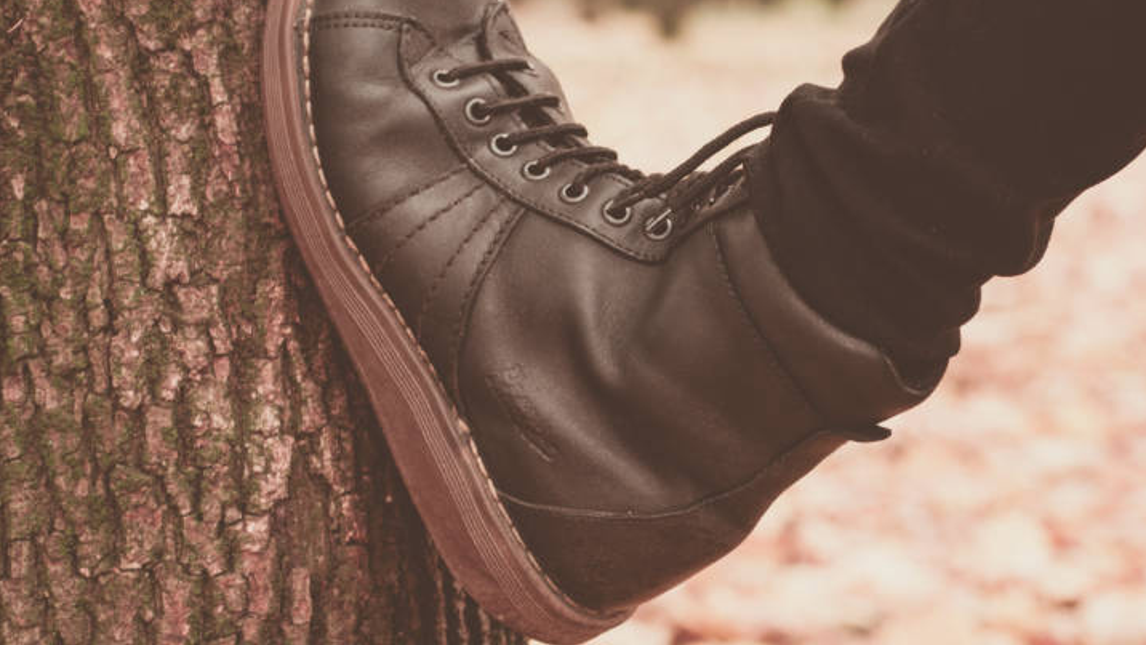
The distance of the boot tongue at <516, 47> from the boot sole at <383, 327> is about 13.3 cm.
